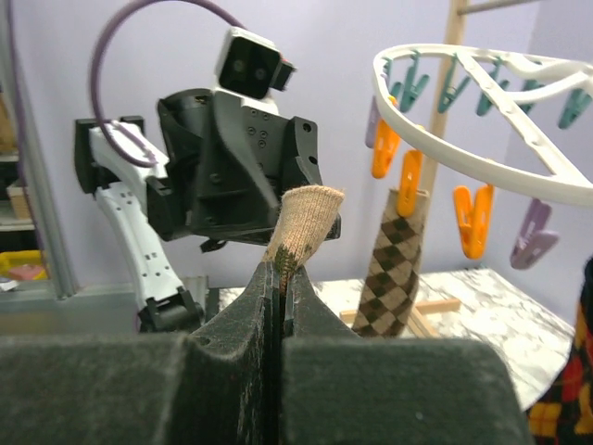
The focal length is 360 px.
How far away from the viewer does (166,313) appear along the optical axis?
0.52 m

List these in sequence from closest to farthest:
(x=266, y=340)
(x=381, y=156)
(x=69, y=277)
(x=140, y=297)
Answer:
1. (x=266, y=340)
2. (x=381, y=156)
3. (x=140, y=297)
4. (x=69, y=277)

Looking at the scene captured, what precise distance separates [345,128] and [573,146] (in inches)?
17.76

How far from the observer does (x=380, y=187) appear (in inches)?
33.93

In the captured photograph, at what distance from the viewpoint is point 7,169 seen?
2228mm

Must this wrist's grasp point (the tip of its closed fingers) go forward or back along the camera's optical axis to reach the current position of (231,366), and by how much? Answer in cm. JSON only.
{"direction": "back", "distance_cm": 9.6}

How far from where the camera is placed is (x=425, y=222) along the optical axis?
1.117ft

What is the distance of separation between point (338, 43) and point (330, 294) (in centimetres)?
53.2

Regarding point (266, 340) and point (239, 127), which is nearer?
point (266, 340)

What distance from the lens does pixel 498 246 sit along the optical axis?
3.126ft

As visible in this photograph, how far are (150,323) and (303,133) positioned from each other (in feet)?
1.26

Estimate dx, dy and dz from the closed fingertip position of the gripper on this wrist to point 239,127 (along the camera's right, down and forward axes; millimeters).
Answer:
(-33, -83, 88)

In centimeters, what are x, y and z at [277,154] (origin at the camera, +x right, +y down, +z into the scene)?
(-1.7, -5.4, 27.7)

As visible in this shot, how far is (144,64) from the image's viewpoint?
67.3 centimetres

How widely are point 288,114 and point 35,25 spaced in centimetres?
46.7

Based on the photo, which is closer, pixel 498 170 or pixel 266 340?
pixel 266 340

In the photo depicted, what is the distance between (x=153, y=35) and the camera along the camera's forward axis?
0.66m

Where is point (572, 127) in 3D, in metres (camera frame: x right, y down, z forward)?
(0.540, -0.193, 0.710)

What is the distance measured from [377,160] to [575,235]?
63.7cm

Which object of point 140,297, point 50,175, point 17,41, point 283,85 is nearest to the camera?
point 283,85

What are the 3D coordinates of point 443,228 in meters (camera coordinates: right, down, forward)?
(0.376, 0.009, 0.947)

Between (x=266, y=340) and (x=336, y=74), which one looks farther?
(x=336, y=74)

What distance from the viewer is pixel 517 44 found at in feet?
2.67

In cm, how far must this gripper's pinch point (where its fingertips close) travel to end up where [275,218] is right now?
4.1

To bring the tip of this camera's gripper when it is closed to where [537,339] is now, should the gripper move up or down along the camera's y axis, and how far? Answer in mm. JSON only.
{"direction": "down", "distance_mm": 205}

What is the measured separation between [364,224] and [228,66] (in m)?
0.67

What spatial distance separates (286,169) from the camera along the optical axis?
26.8cm
